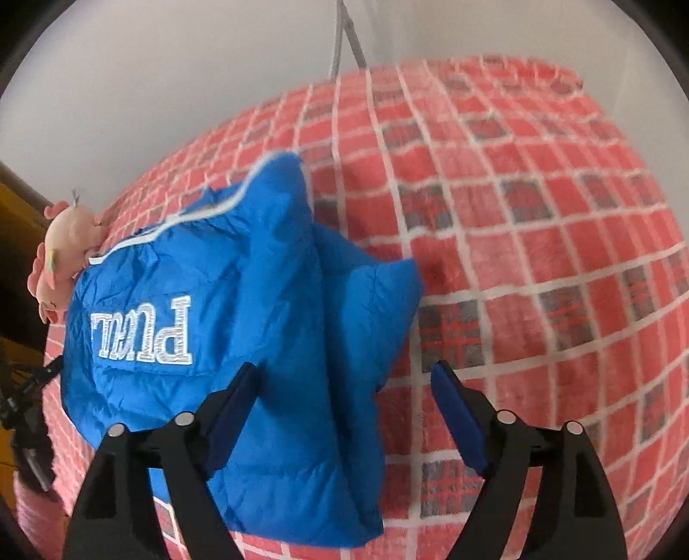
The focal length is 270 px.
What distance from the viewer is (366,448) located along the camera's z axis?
4.46 inches

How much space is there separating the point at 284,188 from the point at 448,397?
0.145 meters

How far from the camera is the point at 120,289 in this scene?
21.5 cm

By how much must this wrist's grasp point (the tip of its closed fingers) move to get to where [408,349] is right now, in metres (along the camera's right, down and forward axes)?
(0.040, -0.002, 0.031)

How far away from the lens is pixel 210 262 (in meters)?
0.173

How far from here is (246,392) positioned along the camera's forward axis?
97 millimetres

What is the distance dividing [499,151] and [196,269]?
0.280m

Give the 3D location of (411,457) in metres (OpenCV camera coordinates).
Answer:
(0.042, 0.101, 0.137)

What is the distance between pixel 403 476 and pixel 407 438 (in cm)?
2.7

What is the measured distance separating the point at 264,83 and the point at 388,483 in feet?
2.904

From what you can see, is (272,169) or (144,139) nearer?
(272,169)

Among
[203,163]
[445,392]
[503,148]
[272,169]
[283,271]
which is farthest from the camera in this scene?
[203,163]

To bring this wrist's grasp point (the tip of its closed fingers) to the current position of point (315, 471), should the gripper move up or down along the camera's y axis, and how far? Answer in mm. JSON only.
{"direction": "down", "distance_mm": 42}

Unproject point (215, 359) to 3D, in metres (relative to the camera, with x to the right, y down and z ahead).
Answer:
(-0.081, 0.041, 0.149)

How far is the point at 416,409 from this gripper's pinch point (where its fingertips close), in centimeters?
5.8

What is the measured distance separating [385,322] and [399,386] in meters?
0.052

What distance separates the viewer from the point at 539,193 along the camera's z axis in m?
0.165

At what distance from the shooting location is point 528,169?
17.5cm

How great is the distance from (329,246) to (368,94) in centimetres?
25.2

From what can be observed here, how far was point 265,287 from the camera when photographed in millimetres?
133

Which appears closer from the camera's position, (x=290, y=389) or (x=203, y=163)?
(x=290, y=389)

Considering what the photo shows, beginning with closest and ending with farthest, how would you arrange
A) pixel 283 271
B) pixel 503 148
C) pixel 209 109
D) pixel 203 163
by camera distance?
pixel 283 271
pixel 503 148
pixel 203 163
pixel 209 109

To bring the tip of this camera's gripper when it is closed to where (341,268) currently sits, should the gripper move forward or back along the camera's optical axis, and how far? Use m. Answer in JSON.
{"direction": "forward", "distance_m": 0.033}

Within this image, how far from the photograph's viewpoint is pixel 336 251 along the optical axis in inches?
6.77

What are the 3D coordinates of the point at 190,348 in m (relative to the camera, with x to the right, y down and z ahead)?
(-0.104, 0.037, 0.155)

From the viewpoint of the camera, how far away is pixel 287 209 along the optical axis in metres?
0.145
